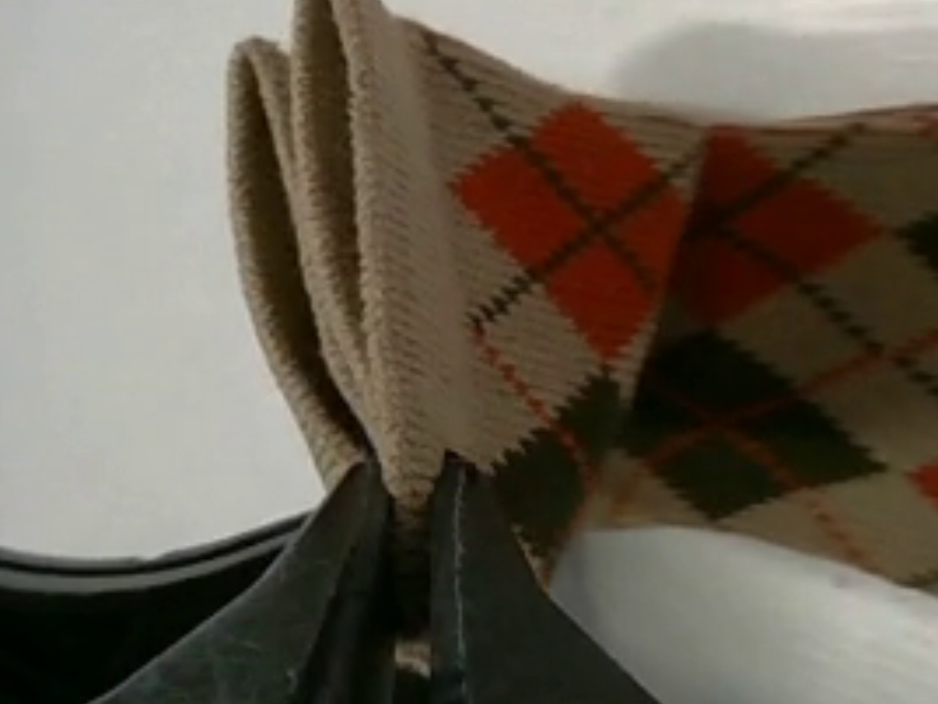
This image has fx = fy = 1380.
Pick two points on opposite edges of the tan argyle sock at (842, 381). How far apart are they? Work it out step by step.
Actual size ≈ 7.3 cm
Opposite edges: (815, 550), (887, 114)
Size in pixels = √((887 - 815)² + (550 - 114)²) = 442 px
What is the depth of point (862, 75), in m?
0.224
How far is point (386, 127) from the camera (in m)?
0.163
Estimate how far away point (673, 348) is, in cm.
24.0
